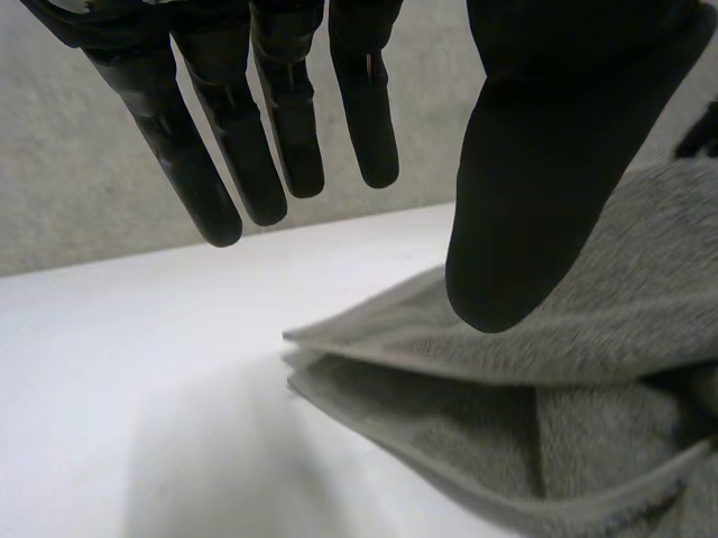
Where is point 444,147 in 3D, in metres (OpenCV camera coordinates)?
(0.156, -0.232, 0.812)

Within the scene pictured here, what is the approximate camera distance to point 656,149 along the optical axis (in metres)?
1.048

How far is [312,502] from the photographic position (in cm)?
20.7

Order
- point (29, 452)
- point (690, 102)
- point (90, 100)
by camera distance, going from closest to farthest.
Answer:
point (29, 452) < point (90, 100) < point (690, 102)

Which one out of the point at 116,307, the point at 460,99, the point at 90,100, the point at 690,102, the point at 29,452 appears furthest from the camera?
the point at 690,102

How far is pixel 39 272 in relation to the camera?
0.610m

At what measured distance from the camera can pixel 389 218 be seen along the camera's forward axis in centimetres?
76.4

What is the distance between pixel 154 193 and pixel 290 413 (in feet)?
1.656

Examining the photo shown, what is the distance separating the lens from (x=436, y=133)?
0.799 meters

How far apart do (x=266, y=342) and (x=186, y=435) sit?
112 mm

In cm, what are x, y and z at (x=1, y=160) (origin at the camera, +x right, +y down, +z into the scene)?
(-46.8, -14.6, 57.0)

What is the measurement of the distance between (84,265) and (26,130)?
19.0cm

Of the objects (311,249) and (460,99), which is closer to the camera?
(311,249)

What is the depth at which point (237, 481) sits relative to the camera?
0.727 feet

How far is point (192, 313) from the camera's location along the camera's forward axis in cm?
42.6

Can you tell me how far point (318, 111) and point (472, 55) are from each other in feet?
1.005

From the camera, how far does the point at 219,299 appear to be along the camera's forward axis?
17.97 inches

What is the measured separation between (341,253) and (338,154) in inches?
9.51

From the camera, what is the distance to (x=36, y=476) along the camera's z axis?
0.233 m

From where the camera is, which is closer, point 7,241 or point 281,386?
point 281,386

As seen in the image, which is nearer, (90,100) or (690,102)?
(90,100)

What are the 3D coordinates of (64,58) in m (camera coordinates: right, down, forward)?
(-0.382, -0.277, 0.564)

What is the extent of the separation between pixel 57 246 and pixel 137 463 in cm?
51.4
